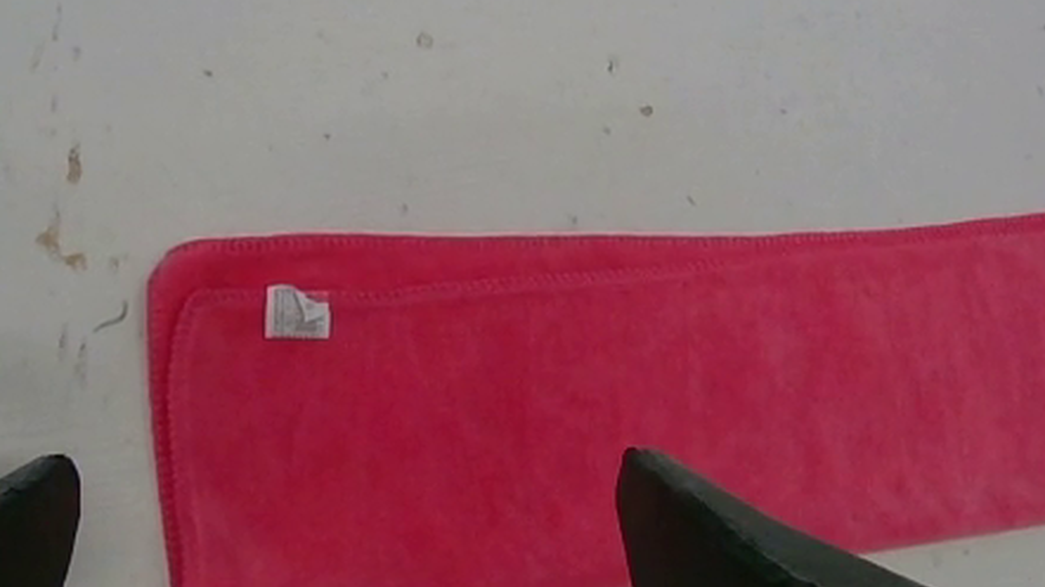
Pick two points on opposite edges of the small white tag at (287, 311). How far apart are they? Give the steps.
True size ≈ 2.5 cm
Opposite edges: (265, 311), (329, 311)
Apparent size = 329 − 265 = 64 px
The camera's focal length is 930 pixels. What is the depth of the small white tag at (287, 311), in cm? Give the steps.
Distance from the camera = focal length × true size / apparent size = 930 × 2.5 / 64 = 36.3 cm
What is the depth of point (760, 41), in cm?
45.2
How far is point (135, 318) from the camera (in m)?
0.358
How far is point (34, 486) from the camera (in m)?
0.128
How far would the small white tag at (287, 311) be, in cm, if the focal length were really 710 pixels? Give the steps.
Distance from the camera = focal length × true size / apparent size = 710 × 2.5 / 64 = 27.7 cm
